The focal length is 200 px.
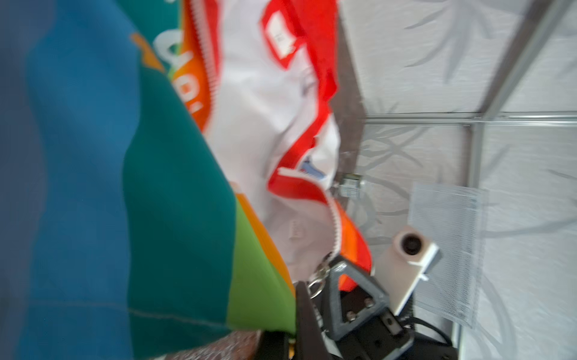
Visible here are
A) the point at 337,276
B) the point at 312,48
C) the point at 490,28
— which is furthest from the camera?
the point at 490,28

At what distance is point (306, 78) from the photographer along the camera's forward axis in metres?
0.334

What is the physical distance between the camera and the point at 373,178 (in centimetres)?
82.2

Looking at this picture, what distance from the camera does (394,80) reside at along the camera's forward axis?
67.2 cm

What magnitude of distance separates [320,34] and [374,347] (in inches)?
15.75

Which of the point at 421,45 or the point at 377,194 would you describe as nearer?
the point at 421,45

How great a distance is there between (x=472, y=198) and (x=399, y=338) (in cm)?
63.7

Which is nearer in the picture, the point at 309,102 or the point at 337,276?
the point at 337,276

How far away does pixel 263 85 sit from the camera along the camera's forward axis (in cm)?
26.7

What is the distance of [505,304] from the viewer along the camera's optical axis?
0.563m

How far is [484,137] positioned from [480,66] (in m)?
0.258

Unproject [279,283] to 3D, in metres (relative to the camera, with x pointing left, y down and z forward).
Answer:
(0.003, 0.039, 0.080)

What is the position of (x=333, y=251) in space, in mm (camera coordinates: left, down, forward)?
(-40, 58, 174)

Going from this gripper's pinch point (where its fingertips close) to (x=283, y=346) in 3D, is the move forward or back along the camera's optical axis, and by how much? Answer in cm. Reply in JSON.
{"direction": "back", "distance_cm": 3.3}

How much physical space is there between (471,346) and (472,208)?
36.4 centimetres

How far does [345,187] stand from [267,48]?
463 mm

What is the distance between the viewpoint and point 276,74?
0.282 m

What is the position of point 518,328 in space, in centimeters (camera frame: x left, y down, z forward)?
(-62.0, 37.3, 54.1)

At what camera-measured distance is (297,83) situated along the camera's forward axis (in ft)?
1.062

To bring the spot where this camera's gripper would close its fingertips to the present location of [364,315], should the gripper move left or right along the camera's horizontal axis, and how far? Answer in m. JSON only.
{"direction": "right", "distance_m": 0.073}

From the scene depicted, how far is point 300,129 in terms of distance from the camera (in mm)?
344

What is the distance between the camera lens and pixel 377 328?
0.192 metres

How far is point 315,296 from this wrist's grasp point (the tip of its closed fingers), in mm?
104

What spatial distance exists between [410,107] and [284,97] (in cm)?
67.5

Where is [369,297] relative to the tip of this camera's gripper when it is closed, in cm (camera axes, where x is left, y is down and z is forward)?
(-7.9, 5.5, 9.9)

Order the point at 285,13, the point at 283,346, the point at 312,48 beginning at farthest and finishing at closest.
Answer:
the point at 312,48, the point at 285,13, the point at 283,346
